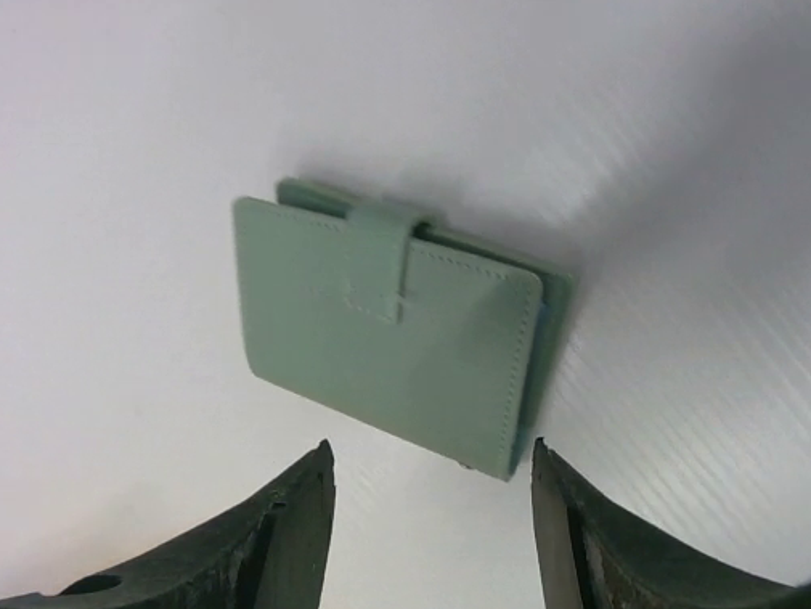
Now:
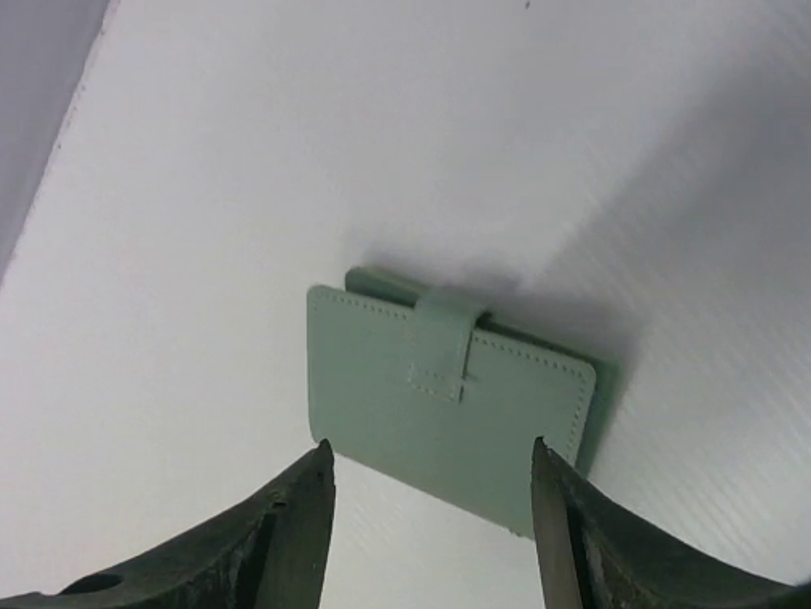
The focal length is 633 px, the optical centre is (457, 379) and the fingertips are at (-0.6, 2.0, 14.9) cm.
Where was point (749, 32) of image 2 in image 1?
out of view
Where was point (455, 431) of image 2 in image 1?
[395, 355]
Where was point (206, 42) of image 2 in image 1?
out of view
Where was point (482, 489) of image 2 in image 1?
[427, 419]
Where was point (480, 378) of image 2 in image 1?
[420, 294]
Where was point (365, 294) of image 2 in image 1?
[295, 206]
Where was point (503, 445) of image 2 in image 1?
[448, 373]
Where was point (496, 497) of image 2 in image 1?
[442, 428]
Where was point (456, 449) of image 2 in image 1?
[398, 375]
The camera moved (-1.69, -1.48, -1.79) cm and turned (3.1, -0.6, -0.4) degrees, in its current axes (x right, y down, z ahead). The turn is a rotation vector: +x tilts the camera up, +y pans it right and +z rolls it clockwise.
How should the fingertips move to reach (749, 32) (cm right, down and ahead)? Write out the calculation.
Same point in image 1: out of view, so can't triangulate
Estimated depth: about 16.5 cm
Right of the camera: about 7.7 cm
Down from the camera: about -9.2 cm
From the fingertips = (right, down, depth) - fingertips = (7.7, -9.2, 16.5) - (-0.6, 2.0, 14.9) = (8.3, -11.2, 1.6) cm
Would closing now pinch that exact spot? no
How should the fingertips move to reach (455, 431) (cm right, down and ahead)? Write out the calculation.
Same point in image 1: (395, 355)
Lens distortion: small
With the camera's turn undone = (395, 355) rotated by (-3.1, 0.6, 0.4) degrees = (402, 389)
Shift in x = 402 - 455 = -53 px
Pixels from centre = 402 - 457 = -55 px
Depth = (focal length * move right - pixels from centre * move ahead) / shift = (633 * (-1.69) - (-55) * (-1.79)) / (-53) = (-1069.77 - 98.45) / (-53) = -1168.22 / (-53) = 22.0 cm
Right of the camera = (x - centre x) * depth / focal length = (455 - 457) * 22.0 / 633 = -0.1 cm
Down from the camera = (y - centre y) * depth / focal length = (431 - 379) * 22.0 / 633 = 1.8 cm
From the fingertips = (right, down, depth) - fingertips = (-0.1, 1.8, 22.0) - (-0.6, 2.0, 14.9) = (0.5, -0.2, 7.1) cm
Would closing now pinch that exact spot? no
